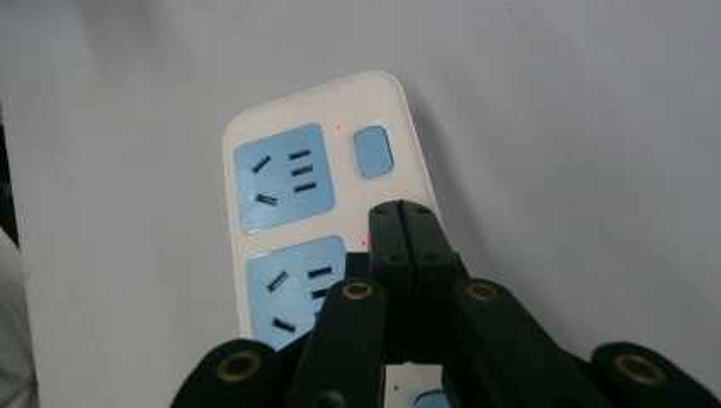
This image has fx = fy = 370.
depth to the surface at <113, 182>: 18.3 cm.
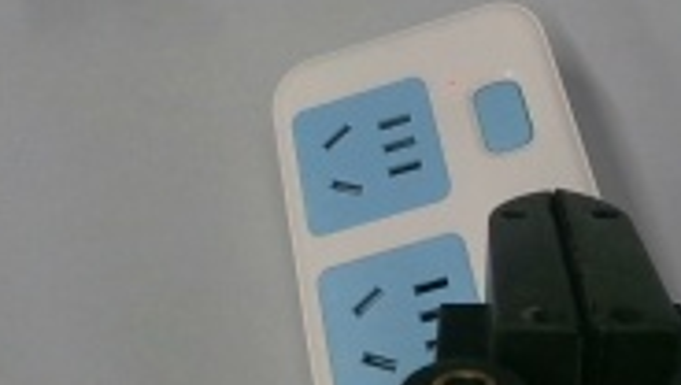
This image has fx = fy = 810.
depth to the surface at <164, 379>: 22.0 cm.
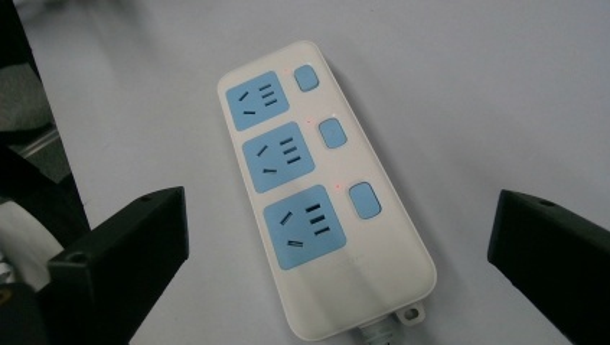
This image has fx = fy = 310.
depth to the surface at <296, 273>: 14.6 cm.
